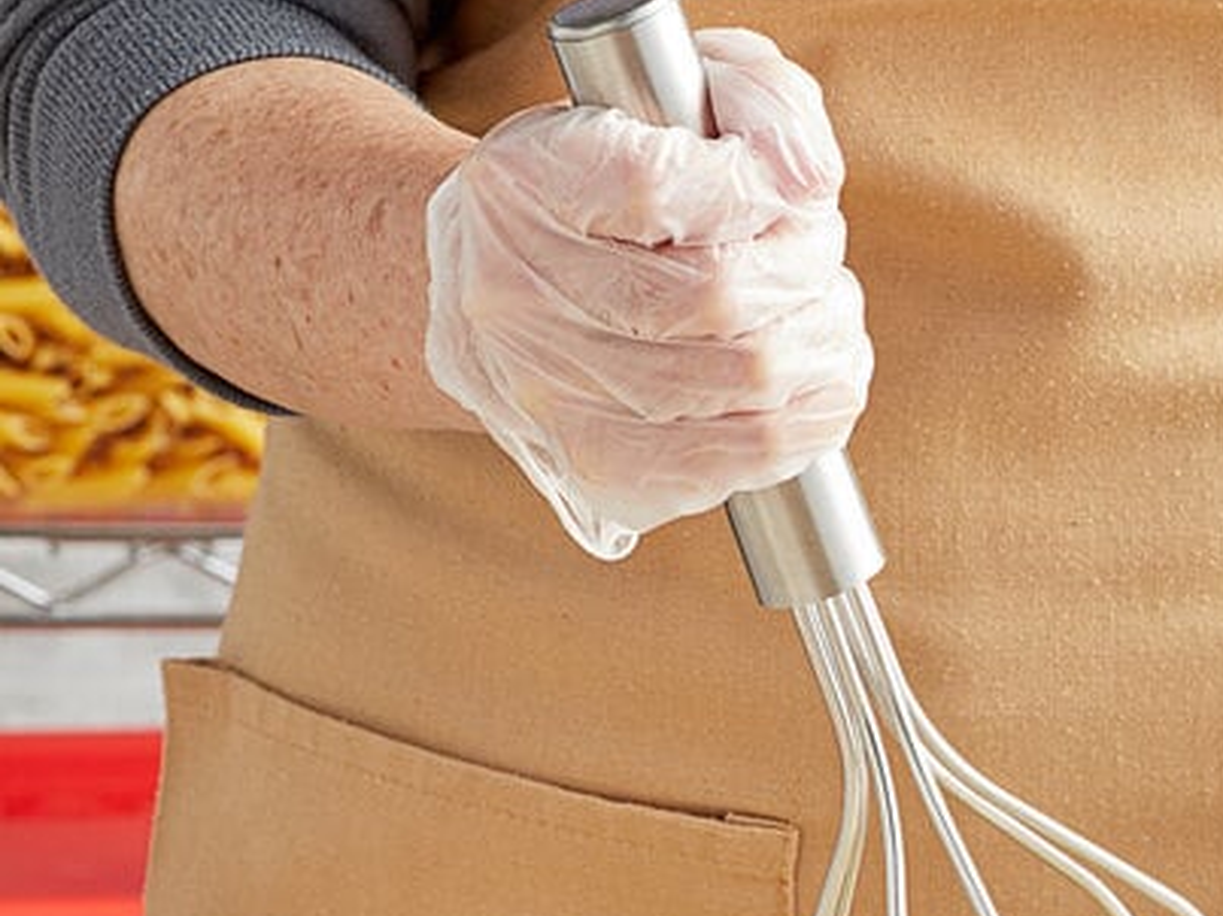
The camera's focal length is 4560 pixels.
[INFO] greater camera distance (the spot at (954, 414), the clear plastic glove seen at (650, 298)): The spot at (954, 414)
[INFO] distance camera to the spot at (1106, 802): 1.41 m
[INFO] the spot at (1063, 77) range from camera: 1.38 m
[INFO] est. distance the clear plastic glove seen at (650, 298) to the spot at (1106, 802): 0.42 m
[INFO] the spot at (1106, 693) depth: 1.40 m
[INFO] dist the spot at (1106, 693) to the spot at (1063, 77): 0.19 m
